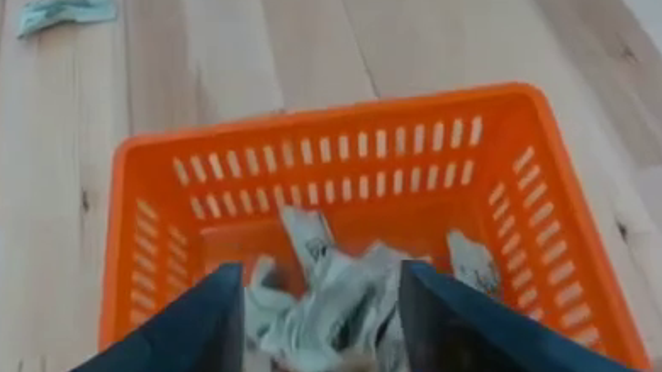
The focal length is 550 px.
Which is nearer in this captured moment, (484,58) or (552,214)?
(552,214)

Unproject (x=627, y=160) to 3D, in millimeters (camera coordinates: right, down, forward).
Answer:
(126, -11, 247)

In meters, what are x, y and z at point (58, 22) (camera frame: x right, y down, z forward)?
(-0.162, -0.097, 0.312)

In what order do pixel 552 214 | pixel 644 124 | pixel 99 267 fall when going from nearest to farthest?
pixel 552 214 < pixel 99 267 < pixel 644 124

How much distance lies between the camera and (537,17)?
29.0 centimetres

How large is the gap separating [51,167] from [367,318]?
0.576ft

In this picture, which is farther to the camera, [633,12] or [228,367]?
[633,12]

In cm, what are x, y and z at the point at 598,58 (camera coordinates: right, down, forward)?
(12.7, -6.1, 27.5)

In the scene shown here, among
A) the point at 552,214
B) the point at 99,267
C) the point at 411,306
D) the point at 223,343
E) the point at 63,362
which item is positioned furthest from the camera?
the point at 99,267

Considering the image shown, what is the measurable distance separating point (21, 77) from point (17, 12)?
56 millimetres

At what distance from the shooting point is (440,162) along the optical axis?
8.72 inches

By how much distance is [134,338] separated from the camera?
7.0 cm

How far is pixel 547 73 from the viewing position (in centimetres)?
27.2

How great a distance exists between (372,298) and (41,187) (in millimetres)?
171

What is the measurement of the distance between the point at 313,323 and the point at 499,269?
3.16 inches

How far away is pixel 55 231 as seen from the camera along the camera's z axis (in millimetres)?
244

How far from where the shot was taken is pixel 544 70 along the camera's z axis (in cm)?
27.3

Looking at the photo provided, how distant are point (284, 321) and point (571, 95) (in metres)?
0.17

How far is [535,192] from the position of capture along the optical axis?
0.645ft

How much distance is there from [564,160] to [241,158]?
0.11 metres

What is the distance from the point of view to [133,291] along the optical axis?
179mm

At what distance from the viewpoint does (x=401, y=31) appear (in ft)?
0.95

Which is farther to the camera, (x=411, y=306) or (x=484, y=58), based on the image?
(x=484, y=58)
